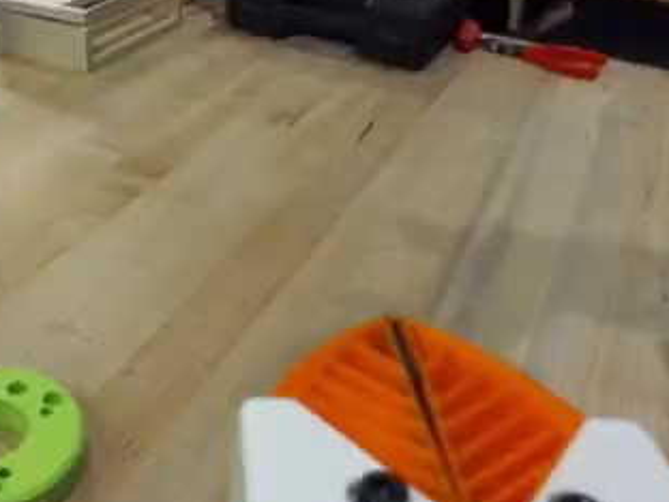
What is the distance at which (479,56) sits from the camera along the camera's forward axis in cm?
90.6

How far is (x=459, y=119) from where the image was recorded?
29.75 inches

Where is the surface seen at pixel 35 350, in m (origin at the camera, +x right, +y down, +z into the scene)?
(-0.164, 0.054, 0.408)

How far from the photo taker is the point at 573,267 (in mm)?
563

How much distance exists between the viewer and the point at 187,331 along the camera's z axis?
443mm

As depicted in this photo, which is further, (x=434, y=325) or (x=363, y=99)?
(x=363, y=99)

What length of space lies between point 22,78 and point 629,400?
0.58 meters

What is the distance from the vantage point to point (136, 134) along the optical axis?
648mm

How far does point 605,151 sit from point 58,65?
0.51m

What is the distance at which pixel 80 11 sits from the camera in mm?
716

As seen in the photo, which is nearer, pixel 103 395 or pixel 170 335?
pixel 103 395

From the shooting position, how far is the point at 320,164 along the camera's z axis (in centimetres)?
64.5

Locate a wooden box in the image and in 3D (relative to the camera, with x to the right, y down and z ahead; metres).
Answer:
[84, 13], at (-0.233, -0.222, 0.719)

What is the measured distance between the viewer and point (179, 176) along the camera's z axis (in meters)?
0.59

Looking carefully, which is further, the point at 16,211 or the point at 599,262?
the point at 599,262

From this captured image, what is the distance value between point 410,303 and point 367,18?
445 mm

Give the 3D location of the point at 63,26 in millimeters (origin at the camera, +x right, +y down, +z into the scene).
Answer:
(-256, -213, 726)

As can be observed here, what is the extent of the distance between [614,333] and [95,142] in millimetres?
405
